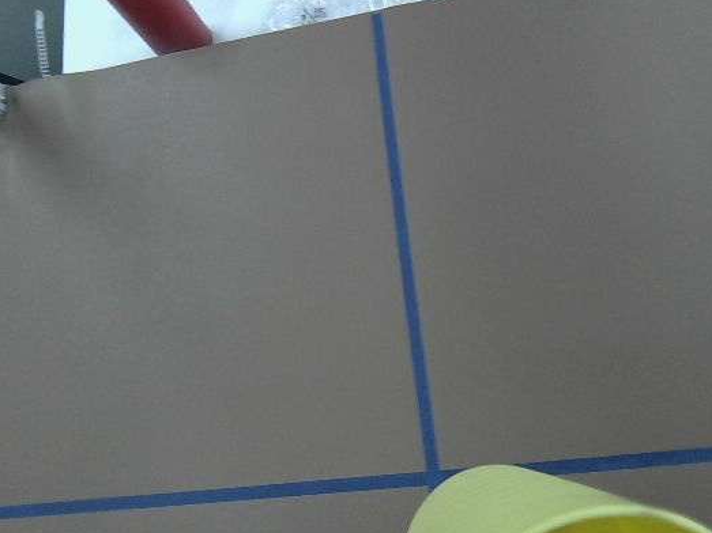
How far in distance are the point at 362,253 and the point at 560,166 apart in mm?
172

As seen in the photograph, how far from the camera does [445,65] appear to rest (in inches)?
21.51

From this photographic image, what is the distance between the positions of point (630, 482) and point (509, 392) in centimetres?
10.1

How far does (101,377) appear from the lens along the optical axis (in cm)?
55.7

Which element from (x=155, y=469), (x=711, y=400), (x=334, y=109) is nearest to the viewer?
(x=711, y=400)

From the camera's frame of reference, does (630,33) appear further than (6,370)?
No

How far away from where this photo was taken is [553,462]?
0.449 meters

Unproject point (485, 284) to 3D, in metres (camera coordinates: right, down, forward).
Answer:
(0.101, 0.014, 0.491)

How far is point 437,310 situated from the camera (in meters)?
0.496

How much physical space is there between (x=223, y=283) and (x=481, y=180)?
23.4 centimetres

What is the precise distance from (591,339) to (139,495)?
381 mm

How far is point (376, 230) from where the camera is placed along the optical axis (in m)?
0.526

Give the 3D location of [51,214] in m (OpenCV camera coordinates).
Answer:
(-0.291, -0.050, 0.613)

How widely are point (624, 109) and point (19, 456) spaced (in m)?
0.587

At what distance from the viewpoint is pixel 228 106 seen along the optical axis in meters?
0.592

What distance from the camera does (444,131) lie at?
0.532m

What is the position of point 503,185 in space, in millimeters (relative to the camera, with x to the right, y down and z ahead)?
(118, -65, 508)

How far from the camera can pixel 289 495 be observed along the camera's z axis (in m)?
0.490

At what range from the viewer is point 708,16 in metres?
0.499

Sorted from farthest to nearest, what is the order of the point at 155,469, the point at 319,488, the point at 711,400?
the point at 155,469, the point at 319,488, the point at 711,400

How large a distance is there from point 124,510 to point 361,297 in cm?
26.3

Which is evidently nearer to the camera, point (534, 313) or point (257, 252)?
point (534, 313)
